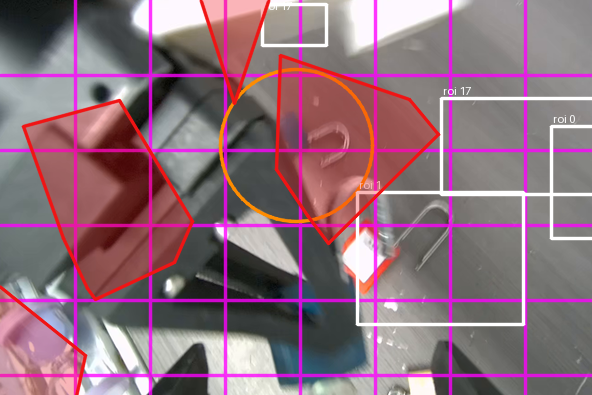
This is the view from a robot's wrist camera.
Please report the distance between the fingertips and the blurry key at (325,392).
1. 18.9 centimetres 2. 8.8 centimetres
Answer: 1
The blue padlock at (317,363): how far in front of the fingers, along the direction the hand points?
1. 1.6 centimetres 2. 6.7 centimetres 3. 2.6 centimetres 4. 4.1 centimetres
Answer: 1
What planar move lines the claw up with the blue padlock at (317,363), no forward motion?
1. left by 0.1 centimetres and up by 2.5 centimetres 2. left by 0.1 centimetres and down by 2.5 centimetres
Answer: 2
